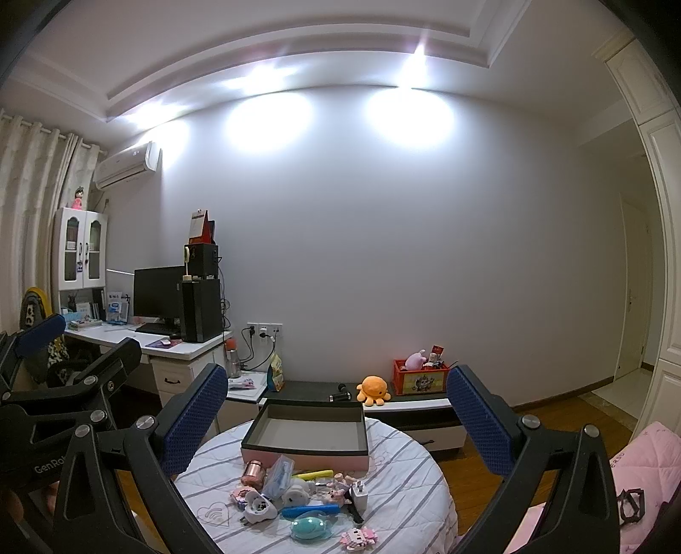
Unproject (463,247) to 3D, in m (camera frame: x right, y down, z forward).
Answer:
(0.844, -0.291, 1.561)

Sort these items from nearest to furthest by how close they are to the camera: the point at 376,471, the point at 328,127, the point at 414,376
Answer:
the point at 376,471 < the point at 414,376 < the point at 328,127

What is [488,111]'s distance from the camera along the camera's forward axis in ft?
4.78

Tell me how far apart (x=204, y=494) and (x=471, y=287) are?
1737 mm

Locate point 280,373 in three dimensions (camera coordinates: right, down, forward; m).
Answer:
(-0.340, 0.508, 1.559)

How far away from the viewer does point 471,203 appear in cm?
153.6

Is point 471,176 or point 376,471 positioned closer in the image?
point 376,471

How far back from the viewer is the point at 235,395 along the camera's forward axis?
133.0cm

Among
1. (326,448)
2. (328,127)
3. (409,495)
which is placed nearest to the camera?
(409,495)

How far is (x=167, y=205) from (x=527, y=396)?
3.26 metres

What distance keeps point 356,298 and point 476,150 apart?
4.593ft

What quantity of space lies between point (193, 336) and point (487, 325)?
73.98 inches

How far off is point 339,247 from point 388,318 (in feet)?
1.77

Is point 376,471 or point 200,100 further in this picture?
point 200,100

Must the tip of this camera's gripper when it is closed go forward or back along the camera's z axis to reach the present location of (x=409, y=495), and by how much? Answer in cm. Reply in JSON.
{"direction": "forward", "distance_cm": 24.1}

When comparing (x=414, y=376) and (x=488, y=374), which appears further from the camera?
(x=488, y=374)

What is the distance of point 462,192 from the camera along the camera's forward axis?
1.53 meters

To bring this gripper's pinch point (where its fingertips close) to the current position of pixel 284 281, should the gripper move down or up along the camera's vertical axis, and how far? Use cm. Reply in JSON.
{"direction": "up", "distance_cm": 10.4}

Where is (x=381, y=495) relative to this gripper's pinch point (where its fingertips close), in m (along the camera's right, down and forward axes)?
(0.086, 0.346, 0.252)

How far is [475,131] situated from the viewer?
1.49 meters

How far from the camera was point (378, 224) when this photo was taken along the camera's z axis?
1.58 meters

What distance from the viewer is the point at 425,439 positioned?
1237 mm

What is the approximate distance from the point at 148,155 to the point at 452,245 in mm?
2420

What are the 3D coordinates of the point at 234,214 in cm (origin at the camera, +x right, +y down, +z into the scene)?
(-67.7, -52.7, 163.4)

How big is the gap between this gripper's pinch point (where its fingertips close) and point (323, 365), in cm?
159.5

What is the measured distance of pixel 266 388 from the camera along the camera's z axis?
1.50 m

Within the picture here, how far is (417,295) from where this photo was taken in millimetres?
1599
